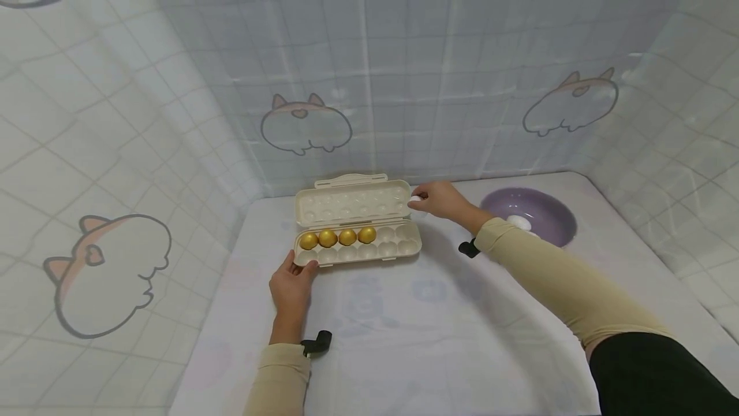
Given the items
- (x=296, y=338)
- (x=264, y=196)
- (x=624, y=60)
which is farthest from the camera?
(x=264, y=196)

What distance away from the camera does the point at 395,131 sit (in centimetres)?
64.0

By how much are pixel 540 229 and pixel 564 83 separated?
1.141ft

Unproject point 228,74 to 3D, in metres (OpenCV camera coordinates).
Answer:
(-0.298, -0.291, 0.528)

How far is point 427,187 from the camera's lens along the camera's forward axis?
56.8 centimetres

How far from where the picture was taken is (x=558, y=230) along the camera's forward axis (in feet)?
1.964

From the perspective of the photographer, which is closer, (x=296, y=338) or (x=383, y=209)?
(x=296, y=338)

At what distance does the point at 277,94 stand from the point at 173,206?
32.2 cm

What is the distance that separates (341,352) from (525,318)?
0.365 m

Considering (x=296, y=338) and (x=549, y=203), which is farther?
(x=549, y=203)

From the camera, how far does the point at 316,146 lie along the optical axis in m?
0.665

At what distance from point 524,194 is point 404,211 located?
290 millimetres

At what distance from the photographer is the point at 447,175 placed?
2.540ft

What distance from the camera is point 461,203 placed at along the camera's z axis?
0.503 m

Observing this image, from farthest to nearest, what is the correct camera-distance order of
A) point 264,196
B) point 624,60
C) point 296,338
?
point 264,196 → point 624,60 → point 296,338

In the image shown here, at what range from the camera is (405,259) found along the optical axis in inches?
25.12

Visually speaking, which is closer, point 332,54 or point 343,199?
point 332,54

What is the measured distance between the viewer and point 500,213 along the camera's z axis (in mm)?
642

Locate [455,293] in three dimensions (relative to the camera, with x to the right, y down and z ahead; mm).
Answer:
(160, 200, 566)

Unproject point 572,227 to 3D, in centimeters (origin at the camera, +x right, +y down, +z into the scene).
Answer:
(42.3, 4.7, 58.8)

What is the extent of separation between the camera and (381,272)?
0.619 meters

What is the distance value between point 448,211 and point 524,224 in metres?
0.241

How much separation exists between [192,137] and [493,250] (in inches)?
25.61
